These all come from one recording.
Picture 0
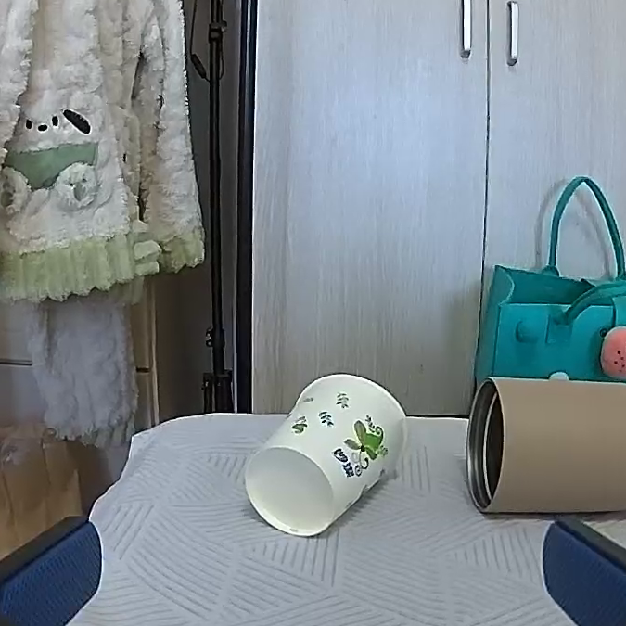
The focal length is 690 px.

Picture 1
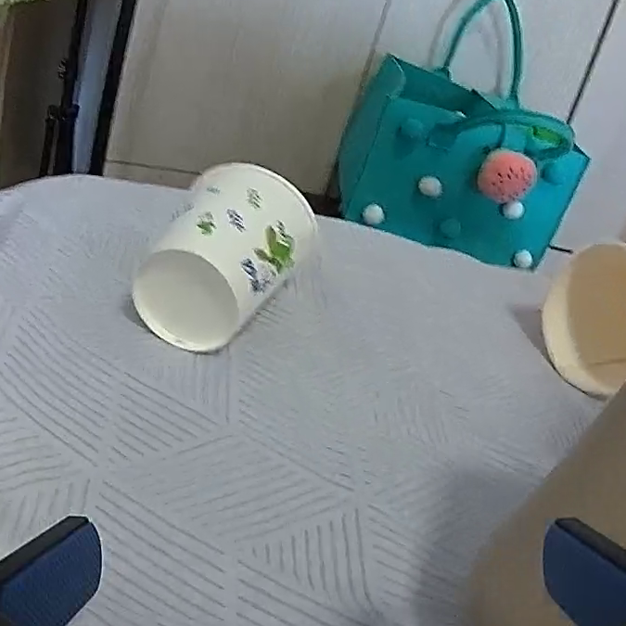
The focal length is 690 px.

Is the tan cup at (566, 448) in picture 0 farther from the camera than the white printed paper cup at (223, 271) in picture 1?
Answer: Yep.
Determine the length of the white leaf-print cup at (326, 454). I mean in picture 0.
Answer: Roughly 9.7 cm.
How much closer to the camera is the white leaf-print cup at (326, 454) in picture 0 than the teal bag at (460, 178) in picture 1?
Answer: 49.0 cm.
